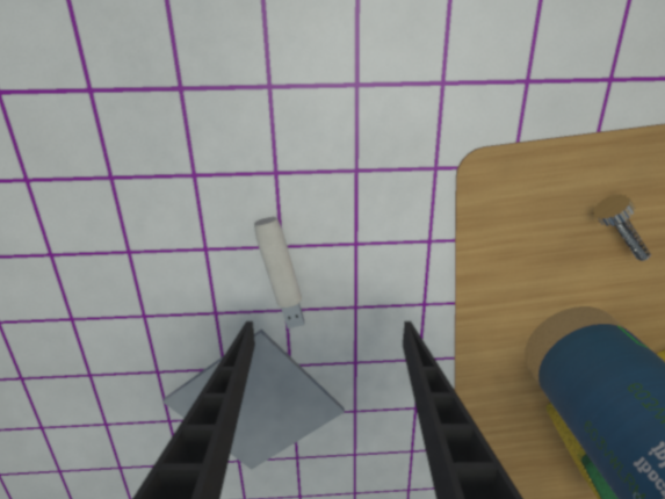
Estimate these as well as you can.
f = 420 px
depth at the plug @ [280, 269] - 7.2 inches
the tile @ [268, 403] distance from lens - 8.7 inches
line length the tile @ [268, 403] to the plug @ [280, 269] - 3.3 inches
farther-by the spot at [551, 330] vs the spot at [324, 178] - 1.1 inches
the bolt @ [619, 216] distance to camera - 6.8 inches
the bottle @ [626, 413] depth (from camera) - 6.1 inches
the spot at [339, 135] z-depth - 6.7 inches
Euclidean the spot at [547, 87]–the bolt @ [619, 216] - 2.4 inches
